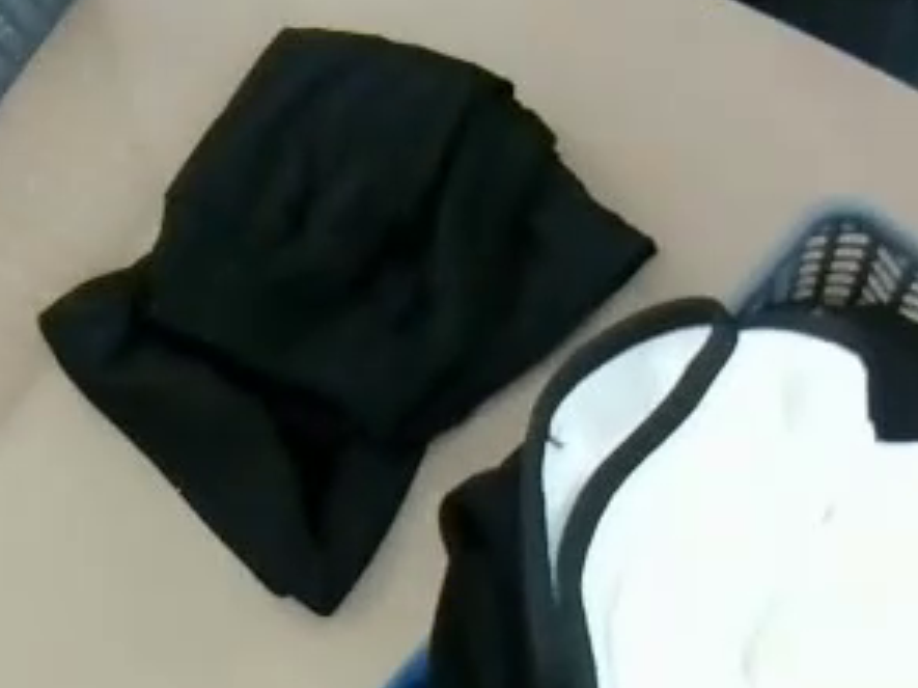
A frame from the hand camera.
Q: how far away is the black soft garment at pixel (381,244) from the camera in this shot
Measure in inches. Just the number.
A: 19.8
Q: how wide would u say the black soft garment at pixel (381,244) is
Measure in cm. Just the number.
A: 24.9
